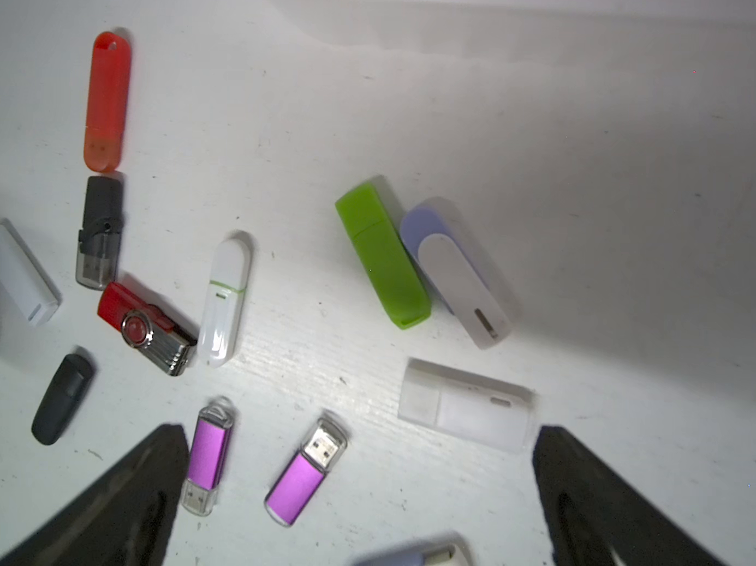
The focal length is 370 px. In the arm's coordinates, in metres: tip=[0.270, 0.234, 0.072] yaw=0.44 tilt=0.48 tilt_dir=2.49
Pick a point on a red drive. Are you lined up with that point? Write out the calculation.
Red drive: at (150, 332)
Spot straight below the gripper: (385, 355)
Gap right in the image ≈ -0.111 m
Gap up in the image ≈ 0.005 m
Image right, in the arm's axes = (cos(yaw), sin(yaw)) = (cos(0.44), sin(0.44)) = (0.905, 0.426)
Image up, in the arm's axes = (-sin(yaw), cos(yaw)) = (-0.426, 0.905)
Move = gap right × image right + gap up × image up = -0.111 × (0.905, 0.426) + 0.005 × (-0.426, 0.905) = (-0.103, -0.043) m
Target = tip + move = (0.270, 0.234) + (-0.103, -0.043) = (0.167, 0.191) m
Length of the move = √((-0.103)² + (-0.043)²) = 0.112 m
Lined up (within 0.02 m)? 0.112 ≥ 0.02, so no
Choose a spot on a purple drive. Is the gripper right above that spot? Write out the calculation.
Purple drive: at (325, 444)
Spot straight below the gripper: (385, 355)
Gap right in the image ≈ -0.026 m
Gap up in the image ≈ -0.039 m
Image right, in the arm's axes = (cos(yaw), sin(yaw)) = (cos(0.44), sin(0.44)) = (0.905, 0.426)
Image up, in the arm's axes = (-sin(yaw), cos(yaw)) = (-0.426, 0.905)
Move = gap right × image right + gap up × image up = -0.026 × (0.905, 0.426) + (-0.039) × (-0.426, 0.905) = (-0.007, -0.046) m
Target = tip + move = (0.270, 0.234) + (-0.007, -0.046) = (0.263, 0.188) m
Length of the move = √((-0.007)² + (-0.046)²) = 0.047 m
Lined up (within 0.02 m)? 0.047 ≥ 0.02, so no
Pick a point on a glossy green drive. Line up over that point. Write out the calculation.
Glossy green drive: at (365, 219)
Spot straight below the gripper: (385, 355)
Gap right in the image ≈ -0.007 m
Gap up in the image ≈ 0.055 m
Image right, in the arm's axes = (cos(yaw), sin(yaw)) = (cos(0.44), sin(0.44)) = (0.905, 0.426)
Image up, in the arm's axes = (-sin(yaw), cos(yaw)) = (-0.426, 0.905)
Move = gap right × image right + gap up × image up = -0.007 × (0.905, 0.426) + 0.055 × (-0.426, 0.905) = (-0.030, 0.047) m
Target = tip + move = (0.270, 0.234) + (-0.030, 0.047) = (0.240, 0.281) m
Length of the move = √((-0.030)² + 0.047²) = 0.056 m
Lined up to begin with (within 0.02 m)? 0.056 ≥ 0.02, so no
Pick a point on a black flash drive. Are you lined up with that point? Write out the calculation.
Black flash drive: at (67, 387)
Spot straight below the gripper: (385, 355)
Gap right in the image ≈ -0.167 m
Gap up in the image ≈ -0.028 m
Image right, in the arm's axes = (cos(yaw), sin(yaw)) = (cos(0.44), sin(0.44)) = (0.905, 0.426)
Image up, in the arm's axes = (-sin(yaw), cos(yaw)) = (-0.426, 0.905)
Move = gap right × image right + gap up × image up = -0.167 × (0.905, 0.426) + (-0.028) × (-0.426, 0.905) = (-0.139, -0.096) m
Target = tip + move = (0.270, 0.234) + (-0.139, -0.096) = (0.131, 0.138) m
Length of the move = √((-0.139)² + (-0.096)²) = 0.169 m
Lined up (within 0.02 m)? 0.169 ≥ 0.02, so no
